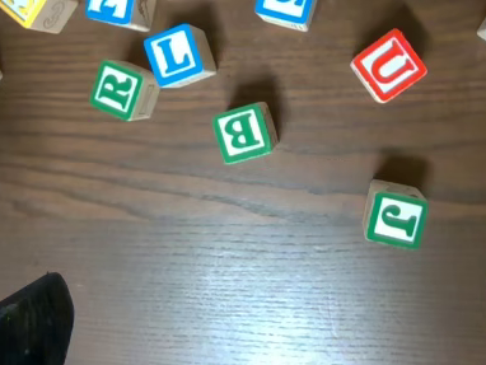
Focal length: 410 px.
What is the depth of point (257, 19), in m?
0.26
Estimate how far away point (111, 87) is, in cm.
25.2
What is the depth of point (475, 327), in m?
0.27
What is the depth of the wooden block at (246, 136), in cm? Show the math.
True size: about 3.0 cm
Edge pixels: (238, 108), (253, 158)
Size in the image = sqrt((253 - 238)^2 + (158 - 108)^2) = 52 px
Depth = focal length * true size / size in the image = 410 * 3.0 / 52 = 23.7 cm
